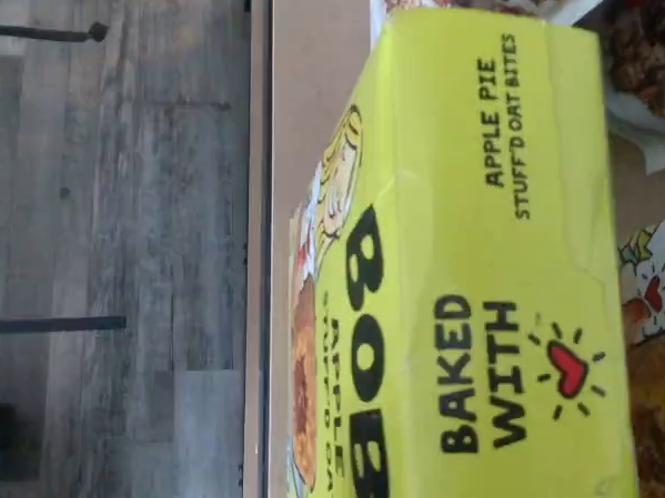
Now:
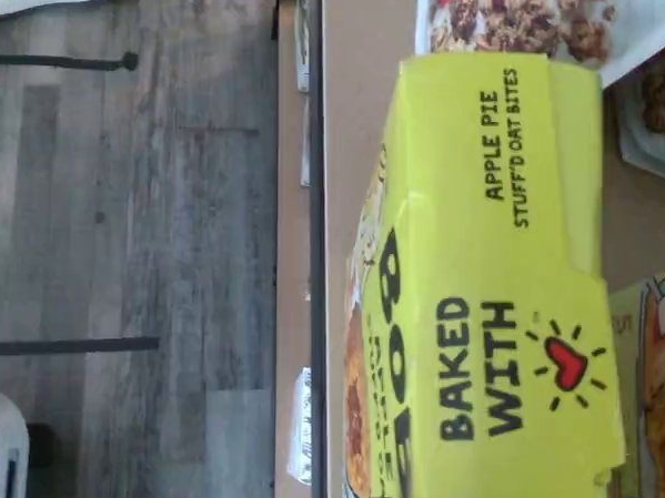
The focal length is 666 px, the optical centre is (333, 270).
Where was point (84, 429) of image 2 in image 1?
[48, 410]
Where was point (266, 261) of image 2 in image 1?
[238, 239]
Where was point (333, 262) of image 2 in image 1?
[279, 224]
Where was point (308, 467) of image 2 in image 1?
hidden
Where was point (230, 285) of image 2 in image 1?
[200, 264]
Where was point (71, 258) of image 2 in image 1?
[35, 235]
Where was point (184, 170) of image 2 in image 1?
[153, 145]
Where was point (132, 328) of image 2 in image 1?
[98, 307]
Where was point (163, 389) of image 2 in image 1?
[130, 370]
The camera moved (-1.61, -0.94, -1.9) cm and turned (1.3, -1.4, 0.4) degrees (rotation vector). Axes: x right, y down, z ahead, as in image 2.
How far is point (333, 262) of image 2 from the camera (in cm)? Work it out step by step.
In image 1: (279, 224)
Lens distortion: small
With the camera's turn undone = (279, 224) rotated by (-1.3, 1.4, -0.4) degrees = (295, 240)
Disparity in x = 295 - 333 = -38 px
Pixels from centre = 295 - 333 = -38 px
Depth = (focal length * move right - pixels from centre * move ahead) / disparity = (666 * (-1.61) - (-38) * (-1.9)) / (-38) = (-1072.26 - 72.2) / (-38) = -1144.46 / (-38) = 30.1 cm
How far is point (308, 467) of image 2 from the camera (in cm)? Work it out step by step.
In image 1: hidden, so can't triangulate
Depth by eye ≈ 72.5 cm
